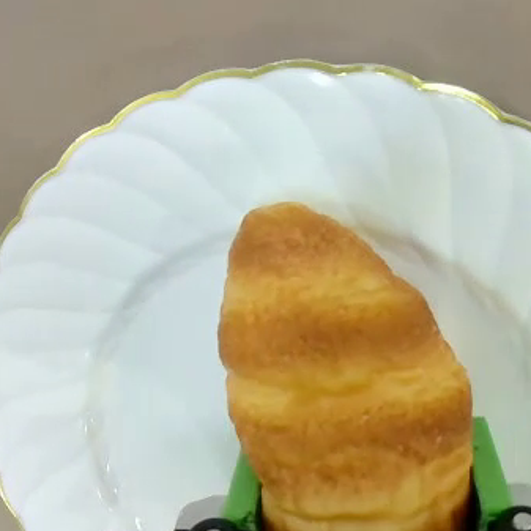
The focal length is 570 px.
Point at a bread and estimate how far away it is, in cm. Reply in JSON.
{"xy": [341, 386], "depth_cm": 10.9}
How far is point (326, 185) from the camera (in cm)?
13.5
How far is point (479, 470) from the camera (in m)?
0.119
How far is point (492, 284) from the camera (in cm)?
13.9
